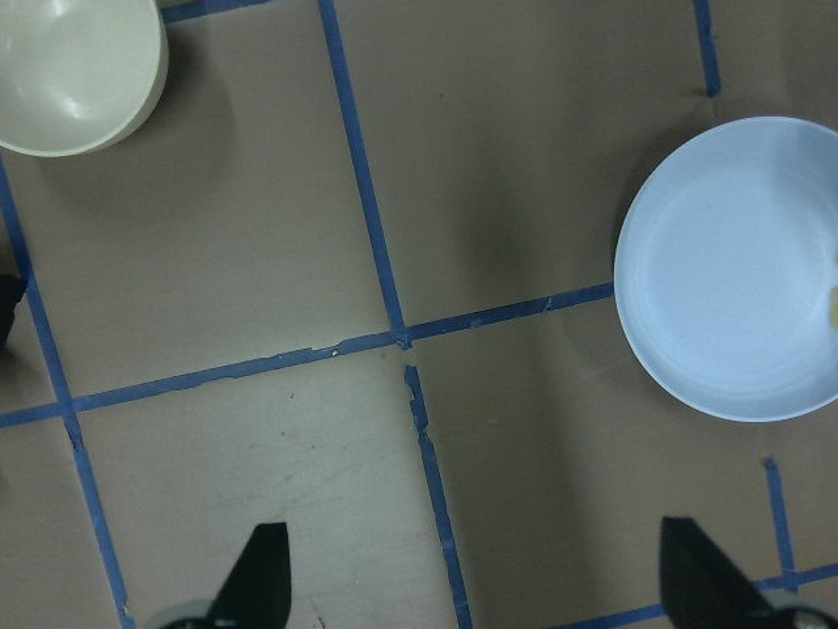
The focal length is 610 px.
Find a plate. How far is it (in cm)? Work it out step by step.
Position in the image: (733, 262)
Endpoints: (726, 123), (726, 418)
Size in pixels = 418 − 123 = 295 px
Real size ≈ 19.6 cm
Depth = focal length × real size / size in pixels = 610 × 19.6 / 295 = 40.5 cm
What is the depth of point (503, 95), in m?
0.420
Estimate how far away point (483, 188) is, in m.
0.427
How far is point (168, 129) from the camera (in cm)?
42.1
